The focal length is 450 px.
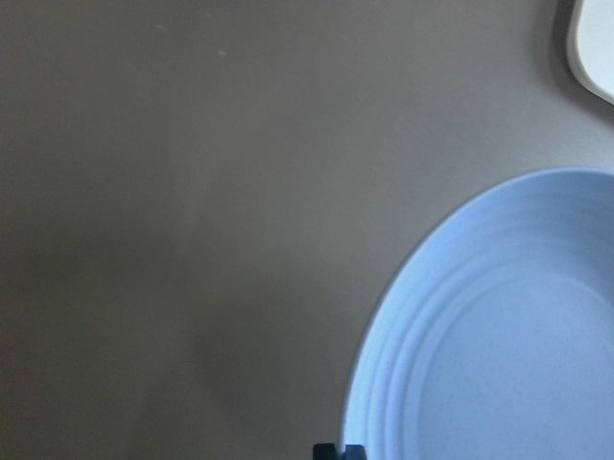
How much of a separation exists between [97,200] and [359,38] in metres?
0.175

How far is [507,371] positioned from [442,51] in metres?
0.201

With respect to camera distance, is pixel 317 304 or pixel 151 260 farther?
pixel 317 304

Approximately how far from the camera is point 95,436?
8.37 inches

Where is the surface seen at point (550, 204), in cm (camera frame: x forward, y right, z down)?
(18.8, 10.2, -1.2)

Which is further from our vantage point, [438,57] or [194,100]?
[438,57]

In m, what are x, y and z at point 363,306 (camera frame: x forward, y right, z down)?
(0.263, 0.033, 0.043)

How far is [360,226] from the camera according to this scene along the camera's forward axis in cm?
26.3

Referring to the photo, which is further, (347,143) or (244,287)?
(347,143)

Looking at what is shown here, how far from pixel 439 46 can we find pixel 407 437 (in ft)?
0.768

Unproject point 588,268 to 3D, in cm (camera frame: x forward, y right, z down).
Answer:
(20.6, 13.0, 1.7)

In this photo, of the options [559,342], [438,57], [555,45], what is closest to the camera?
[559,342]

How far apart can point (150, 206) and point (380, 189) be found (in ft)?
0.431

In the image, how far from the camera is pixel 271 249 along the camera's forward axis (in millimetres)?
245

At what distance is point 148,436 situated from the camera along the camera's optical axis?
0.220 m

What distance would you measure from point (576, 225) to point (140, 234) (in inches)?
7.99

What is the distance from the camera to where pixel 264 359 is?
24.1 cm

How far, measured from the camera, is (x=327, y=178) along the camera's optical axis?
257mm

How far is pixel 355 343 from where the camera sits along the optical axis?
261mm

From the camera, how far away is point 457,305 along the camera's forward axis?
0.187m

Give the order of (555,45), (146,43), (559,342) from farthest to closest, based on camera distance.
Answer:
1. (555,45)
2. (146,43)
3. (559,342)

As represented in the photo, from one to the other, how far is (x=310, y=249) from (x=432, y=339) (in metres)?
0.092

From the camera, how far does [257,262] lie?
0.793 feet
